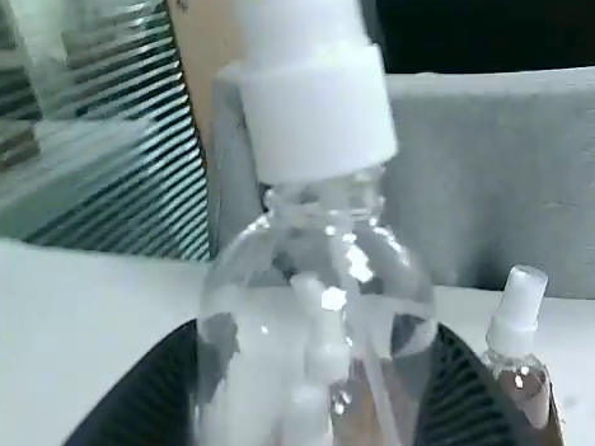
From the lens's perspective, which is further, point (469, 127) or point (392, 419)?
point (469, 127)

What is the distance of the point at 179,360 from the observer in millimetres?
113

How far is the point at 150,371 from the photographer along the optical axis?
0.353 ft

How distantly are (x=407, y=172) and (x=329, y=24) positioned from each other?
384 millimetres

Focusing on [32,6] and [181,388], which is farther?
[32,6]

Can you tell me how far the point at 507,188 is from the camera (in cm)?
43.2

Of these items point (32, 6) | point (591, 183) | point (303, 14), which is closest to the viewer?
point (303, 14)

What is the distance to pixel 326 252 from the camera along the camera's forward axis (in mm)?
96

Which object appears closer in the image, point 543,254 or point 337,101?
point 337,101

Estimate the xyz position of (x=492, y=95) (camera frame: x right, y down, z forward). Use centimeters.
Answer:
(14.1, -9.2, 41.3)

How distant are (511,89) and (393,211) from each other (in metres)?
0.136

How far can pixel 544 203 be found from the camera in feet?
1.394

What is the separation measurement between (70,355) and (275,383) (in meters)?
0.496

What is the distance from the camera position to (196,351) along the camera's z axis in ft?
0.379

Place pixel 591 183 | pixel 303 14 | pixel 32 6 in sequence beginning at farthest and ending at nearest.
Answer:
pixel 32 6, pixel 591 183, pixel 303 14

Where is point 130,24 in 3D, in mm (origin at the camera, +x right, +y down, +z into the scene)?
(-257, -306, 926)

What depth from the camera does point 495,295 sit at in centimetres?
49.1

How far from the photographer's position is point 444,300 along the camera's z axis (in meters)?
0.499

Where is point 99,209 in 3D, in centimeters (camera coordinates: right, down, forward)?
(-30.2, -2.1, 90.4)

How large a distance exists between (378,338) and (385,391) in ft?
0.034

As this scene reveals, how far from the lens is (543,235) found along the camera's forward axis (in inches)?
17.30

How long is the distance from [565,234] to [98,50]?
71.9 cm

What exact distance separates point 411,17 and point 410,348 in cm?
59.9
